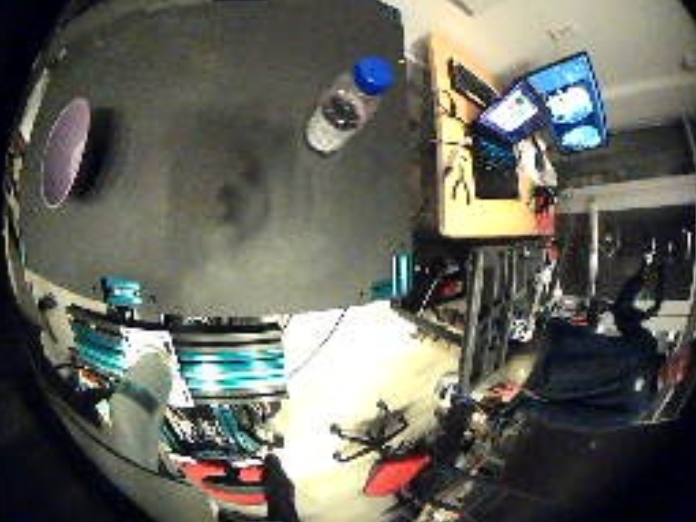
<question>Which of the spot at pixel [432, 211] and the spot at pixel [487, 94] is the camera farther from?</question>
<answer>spot at pixel [432, 211]</answer>
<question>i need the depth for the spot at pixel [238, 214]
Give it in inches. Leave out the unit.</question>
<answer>12.0</answer>
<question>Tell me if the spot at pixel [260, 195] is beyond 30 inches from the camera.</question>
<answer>No</answer>
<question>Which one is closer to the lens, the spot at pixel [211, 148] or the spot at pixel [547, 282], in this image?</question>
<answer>spot at pixel [211, 148]</answer>
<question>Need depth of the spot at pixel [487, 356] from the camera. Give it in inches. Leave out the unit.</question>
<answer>20.7</answer>
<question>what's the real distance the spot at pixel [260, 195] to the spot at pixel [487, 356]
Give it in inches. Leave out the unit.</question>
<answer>27.8</answer>
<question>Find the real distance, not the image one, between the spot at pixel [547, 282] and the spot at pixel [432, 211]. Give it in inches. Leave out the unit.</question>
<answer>29.1</answer>
